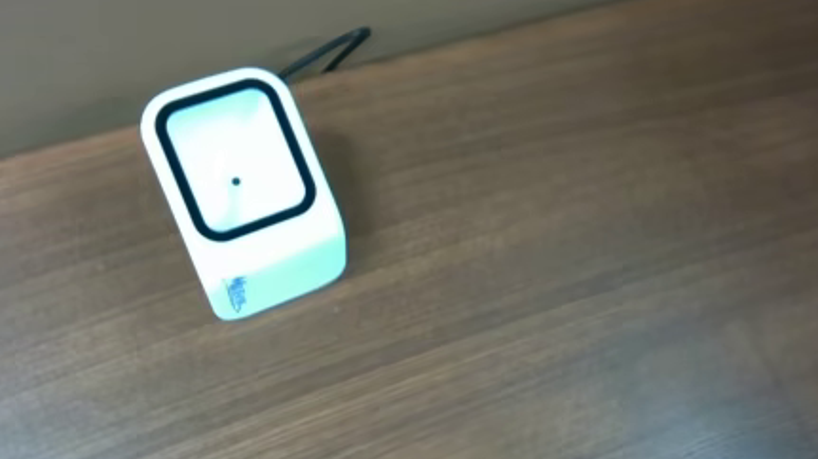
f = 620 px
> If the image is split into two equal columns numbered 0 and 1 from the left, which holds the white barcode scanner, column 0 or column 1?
Column 0
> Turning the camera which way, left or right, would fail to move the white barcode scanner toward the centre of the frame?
Right
